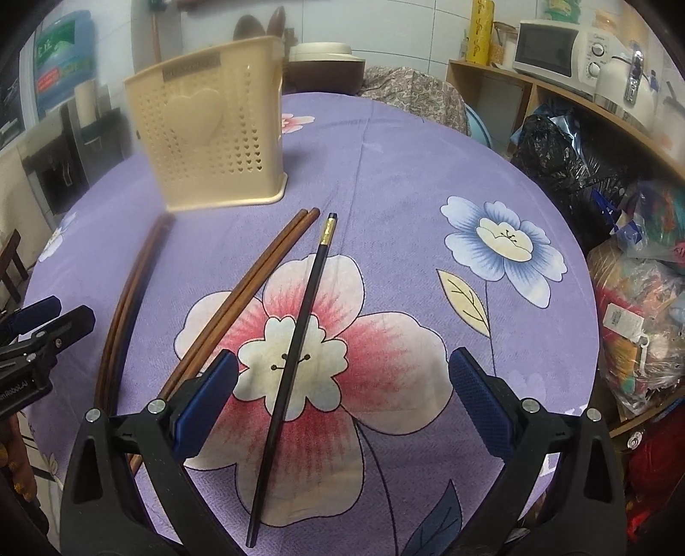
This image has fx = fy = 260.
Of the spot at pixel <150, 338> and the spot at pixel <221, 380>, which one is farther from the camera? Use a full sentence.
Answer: Of the spot at pixel <221, 380> and the spot at pixel <150, 338>, the more distant from the viewpoint is the spot at pixel <150, 338>.
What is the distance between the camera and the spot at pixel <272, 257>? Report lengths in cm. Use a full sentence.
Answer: Seen from the camera, the spot at pixel <272, 257> lies at a depth of 18.2 cm.
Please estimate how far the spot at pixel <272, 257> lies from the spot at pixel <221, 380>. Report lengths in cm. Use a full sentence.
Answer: In the real scene, the spot at pixel <272, 257> and the spot at pixel <221, 380> are separated by 10.5 cm, point to point.
